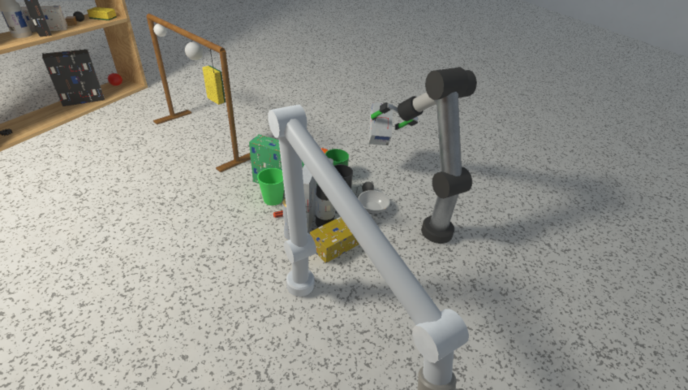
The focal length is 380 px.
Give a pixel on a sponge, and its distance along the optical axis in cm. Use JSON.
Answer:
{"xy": [214, 84], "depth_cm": 128.1}

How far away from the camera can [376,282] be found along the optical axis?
3.369 feet

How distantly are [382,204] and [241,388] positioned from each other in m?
0.698

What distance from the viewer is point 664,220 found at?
1.319 m

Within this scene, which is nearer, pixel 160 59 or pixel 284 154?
pixel 284 154

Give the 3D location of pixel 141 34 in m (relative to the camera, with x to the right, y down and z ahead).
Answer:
(-1.317, -1.043, 2.482)

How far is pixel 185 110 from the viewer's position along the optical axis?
1.690 m

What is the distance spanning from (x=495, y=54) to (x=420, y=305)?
2547mm

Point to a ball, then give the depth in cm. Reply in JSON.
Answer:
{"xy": [194, 50], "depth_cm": 125.9}

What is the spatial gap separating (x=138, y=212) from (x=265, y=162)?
418 mm

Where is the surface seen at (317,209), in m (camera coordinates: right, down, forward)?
(-0.079, 0.042, 1.137)

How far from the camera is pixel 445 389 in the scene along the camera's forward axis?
1.802ft

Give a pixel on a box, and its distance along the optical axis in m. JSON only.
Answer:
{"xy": [380, 127], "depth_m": 1.290}

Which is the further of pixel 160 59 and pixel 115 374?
pixel 160 59

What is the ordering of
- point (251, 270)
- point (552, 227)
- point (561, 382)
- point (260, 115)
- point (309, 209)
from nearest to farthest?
point (561, 382)
point (251, 270)
point (309, 209)
point (552, 227)
point (260, 115)

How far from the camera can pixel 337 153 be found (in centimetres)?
138.3

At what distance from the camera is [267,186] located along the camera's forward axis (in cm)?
118.0

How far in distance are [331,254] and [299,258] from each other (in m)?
0.184

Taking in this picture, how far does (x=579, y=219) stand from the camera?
4.238 feet

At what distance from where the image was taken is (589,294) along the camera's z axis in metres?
1.042
